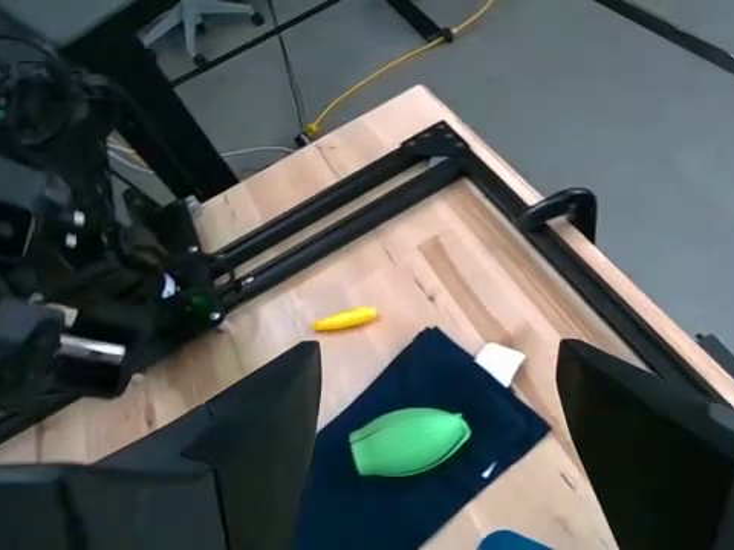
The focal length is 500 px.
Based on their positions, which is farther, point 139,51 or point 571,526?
point 139,51

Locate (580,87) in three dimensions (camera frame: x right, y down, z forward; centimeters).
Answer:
(78.7, -69.0, 177.8)

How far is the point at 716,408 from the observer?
0.229ft

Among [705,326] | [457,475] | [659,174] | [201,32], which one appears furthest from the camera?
[201,32]

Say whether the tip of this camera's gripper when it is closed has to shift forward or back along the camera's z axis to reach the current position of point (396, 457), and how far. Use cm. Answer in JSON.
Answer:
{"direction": "forward", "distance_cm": 26.5}

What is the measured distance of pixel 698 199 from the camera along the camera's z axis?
1394 millimetres

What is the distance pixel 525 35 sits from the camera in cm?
203.7

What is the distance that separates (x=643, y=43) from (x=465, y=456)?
2.019 metres

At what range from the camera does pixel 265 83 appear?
7.853 ft

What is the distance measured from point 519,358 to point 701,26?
2.049 metres

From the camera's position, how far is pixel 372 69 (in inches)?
87.45

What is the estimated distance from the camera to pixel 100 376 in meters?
0.318

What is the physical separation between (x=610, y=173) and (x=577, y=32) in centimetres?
78.9

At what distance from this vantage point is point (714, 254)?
1290 millimetres

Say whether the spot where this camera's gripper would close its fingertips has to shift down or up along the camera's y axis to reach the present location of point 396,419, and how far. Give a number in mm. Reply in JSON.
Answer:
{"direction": "down", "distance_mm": 93}

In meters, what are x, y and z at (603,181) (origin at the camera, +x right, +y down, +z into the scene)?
(0.747, -0.297, 1.522)

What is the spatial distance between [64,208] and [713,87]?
1.972 m

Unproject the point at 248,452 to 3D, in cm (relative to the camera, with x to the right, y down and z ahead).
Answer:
(-1.6, 2.4, 6.9)

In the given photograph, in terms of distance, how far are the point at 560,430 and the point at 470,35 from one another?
2.133 m

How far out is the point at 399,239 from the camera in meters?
0.533

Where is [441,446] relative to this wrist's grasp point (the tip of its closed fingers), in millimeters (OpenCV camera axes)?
(39, 112, 265)

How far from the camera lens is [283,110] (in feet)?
7.302

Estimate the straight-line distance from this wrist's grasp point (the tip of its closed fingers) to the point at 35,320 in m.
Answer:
0.261

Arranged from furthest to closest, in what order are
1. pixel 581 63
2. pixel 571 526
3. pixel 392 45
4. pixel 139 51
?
pixel 392 45
pixel 581 63
pixel 139 51
pixel 571 526

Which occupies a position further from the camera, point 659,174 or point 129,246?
point 659,174

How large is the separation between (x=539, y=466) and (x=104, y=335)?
1.049ft

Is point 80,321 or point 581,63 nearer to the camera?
point 80,321
